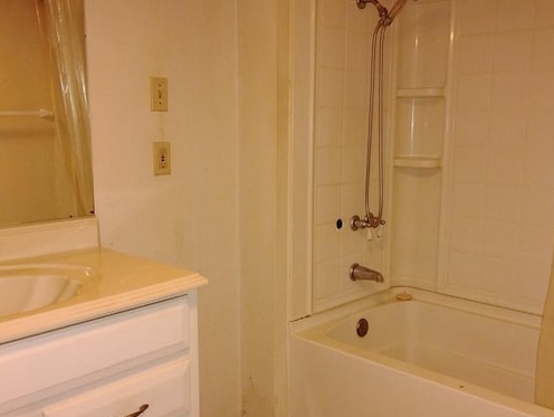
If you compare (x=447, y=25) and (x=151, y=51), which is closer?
(x=151, y=51)

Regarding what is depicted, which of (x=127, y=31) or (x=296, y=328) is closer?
(x=127, y=31)

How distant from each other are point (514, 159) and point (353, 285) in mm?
790

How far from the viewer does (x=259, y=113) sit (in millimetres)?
2022

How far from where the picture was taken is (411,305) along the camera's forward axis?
2420 millimetres

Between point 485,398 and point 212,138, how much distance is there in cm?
121

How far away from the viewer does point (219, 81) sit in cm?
202

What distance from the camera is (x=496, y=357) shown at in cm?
219

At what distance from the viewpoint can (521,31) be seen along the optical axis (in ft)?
6.87

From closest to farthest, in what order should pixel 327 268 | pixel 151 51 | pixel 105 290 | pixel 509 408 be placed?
pixel 105 290, pixel 509 408, pixel 151 51, pixel 327 268

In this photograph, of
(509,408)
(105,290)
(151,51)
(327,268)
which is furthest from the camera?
(327,268)

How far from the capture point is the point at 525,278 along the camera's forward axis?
216 cm

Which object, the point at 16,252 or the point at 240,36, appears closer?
the point at 16,252

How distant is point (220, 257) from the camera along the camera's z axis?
211cm

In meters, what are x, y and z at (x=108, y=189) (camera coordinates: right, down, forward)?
(-0.51, -0.06, 1.76)

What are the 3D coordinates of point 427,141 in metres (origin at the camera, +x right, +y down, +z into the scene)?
(0.64, -0.28, 2.41)

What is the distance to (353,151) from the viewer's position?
7.27 feet

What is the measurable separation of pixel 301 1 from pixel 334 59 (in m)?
0.25

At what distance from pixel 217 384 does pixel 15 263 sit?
3.07 ft

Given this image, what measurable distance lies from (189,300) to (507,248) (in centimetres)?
138

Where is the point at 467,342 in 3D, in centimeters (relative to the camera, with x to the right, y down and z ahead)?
(77, 54, 228)

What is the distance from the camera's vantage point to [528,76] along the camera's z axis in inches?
82.4

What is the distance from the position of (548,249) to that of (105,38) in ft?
5.56
